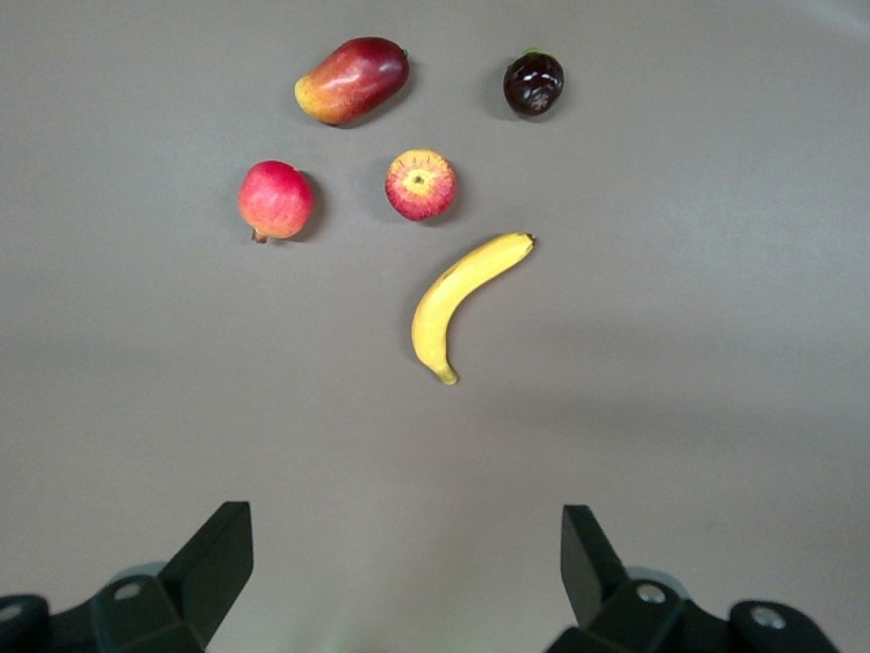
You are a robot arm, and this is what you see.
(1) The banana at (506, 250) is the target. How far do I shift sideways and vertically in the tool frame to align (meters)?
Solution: 0.081 meters to the right and 0.114 meters up
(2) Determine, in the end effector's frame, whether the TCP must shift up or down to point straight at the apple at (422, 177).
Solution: Up
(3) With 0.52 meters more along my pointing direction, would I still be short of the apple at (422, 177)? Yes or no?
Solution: No
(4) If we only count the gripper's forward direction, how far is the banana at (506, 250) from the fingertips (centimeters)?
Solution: 41.4 centimeters
